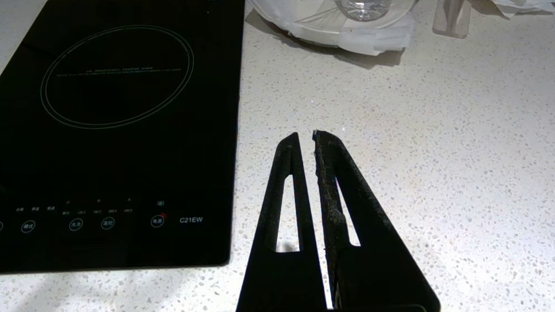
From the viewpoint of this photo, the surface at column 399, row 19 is 45 centimetres away.
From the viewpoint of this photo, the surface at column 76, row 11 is 54 centimetres away.
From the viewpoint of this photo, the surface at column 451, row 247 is 31 centimetres away.
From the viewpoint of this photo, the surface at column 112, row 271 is 32 centimetres away.
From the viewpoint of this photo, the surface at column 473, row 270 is 30 centimetres away.
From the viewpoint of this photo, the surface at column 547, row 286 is 29 centimetres away.
